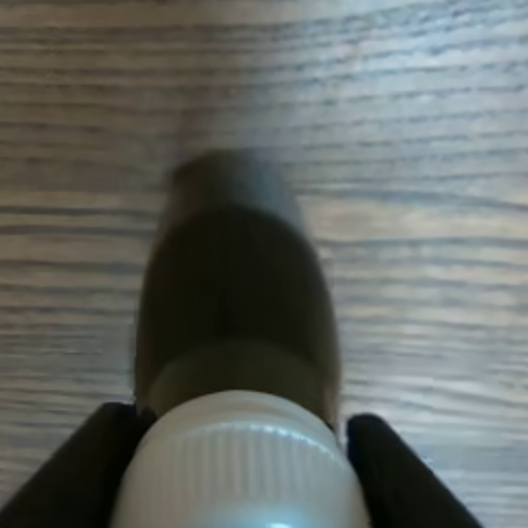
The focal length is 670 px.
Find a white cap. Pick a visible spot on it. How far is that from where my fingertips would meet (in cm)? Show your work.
Where the fingertips would meet: at (231, 439), depth ≈ 9.5 cm
White cap: at (242, 498), depth ≈ 6.8 cm
Forward = object depth - fingertip depth = 6.8 - 9.5 = -2.7 cm
Right of the fingertips ≈ 0.1 cm
Down from the fingertips ≈ -0.4 cm
Distance = √(forward² + right² + down²) = √((-2.7)² + 0.1² + (-0.4)²) = 2.7 cm
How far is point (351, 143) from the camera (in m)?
0.16
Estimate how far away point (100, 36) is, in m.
0.16
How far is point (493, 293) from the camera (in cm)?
17.1
